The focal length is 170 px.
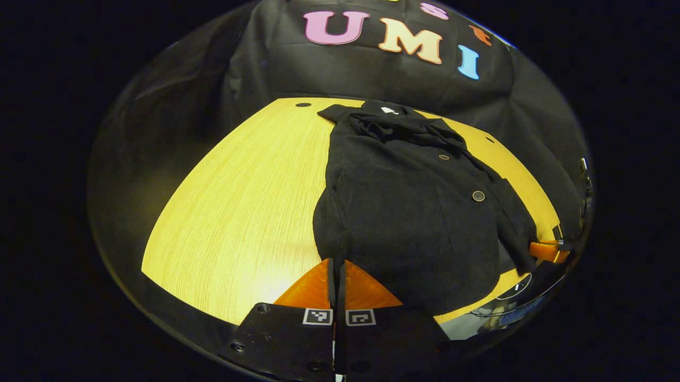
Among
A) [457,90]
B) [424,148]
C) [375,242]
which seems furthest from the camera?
[457,90]

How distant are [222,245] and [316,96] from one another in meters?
0.821

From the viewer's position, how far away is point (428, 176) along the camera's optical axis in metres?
0.226

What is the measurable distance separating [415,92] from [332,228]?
865mm

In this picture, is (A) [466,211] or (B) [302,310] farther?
(A) [466,211]

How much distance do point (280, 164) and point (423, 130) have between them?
285 mm

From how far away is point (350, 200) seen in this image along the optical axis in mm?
189

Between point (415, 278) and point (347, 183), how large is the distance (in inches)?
5.71

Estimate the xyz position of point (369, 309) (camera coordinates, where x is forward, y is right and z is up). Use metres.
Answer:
(0.066, 0.015, -0.068)

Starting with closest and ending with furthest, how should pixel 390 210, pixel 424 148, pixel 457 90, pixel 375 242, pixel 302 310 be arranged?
pixel 302 310
pixel 375 242
pixel 390 210
pixel 424 148
pixel 457 90

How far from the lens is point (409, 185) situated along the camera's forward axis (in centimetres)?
21.2

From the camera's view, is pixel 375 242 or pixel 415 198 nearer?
pixel 375 242

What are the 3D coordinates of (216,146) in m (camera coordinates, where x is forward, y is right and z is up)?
(0.271, -0.259, 0.112)

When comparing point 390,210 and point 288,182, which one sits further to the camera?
point 288,182

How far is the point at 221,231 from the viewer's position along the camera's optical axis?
0.479 ft

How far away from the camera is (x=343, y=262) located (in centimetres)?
13.3

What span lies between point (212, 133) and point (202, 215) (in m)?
0.622

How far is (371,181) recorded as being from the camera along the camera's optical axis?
0.213 metres

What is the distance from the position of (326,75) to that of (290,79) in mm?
177

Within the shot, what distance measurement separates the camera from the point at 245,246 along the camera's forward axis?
13.9 cm

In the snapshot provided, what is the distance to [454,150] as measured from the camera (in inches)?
11.21

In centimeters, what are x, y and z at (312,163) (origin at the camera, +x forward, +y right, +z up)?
(24.0, -4.1, 4.9)

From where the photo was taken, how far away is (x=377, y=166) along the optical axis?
23.9 cm
